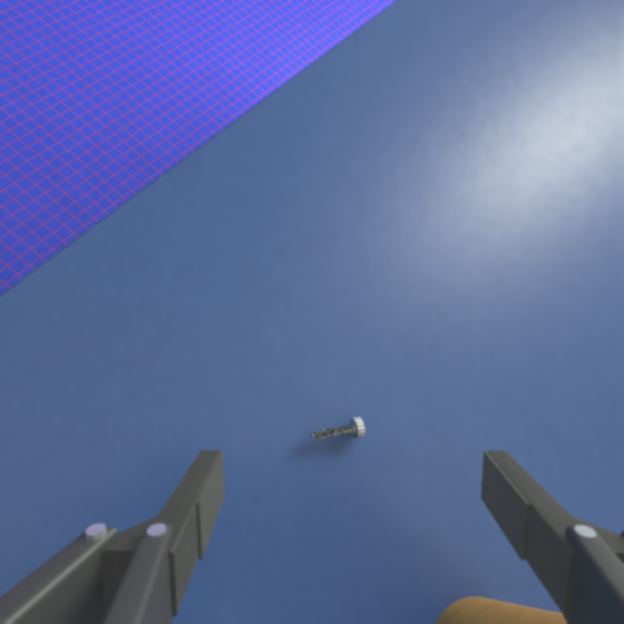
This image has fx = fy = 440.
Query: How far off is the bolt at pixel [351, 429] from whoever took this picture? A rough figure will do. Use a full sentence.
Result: Relative to the camera, the bolt at pixel [351, 429] sits at a depth of 20 cm.
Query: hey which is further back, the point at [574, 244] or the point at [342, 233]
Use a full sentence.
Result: Looking at the point at [574, 244] and the point at [342, 233], the one further back is the point at [574, 244].
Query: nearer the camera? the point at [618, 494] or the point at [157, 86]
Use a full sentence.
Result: Between the point at [157, 86] and the point at [618, 494], the nearer to the camera turns out to be the point at [618, 494].
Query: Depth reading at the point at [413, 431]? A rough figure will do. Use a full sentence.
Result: The camera is separated from the point at [413, 431] by 22 cm.
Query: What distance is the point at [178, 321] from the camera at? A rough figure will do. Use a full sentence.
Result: Relative to the camera, the point at [178, 321] sits at a depth of 20 cm.
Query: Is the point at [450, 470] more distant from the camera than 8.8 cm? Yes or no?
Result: yes
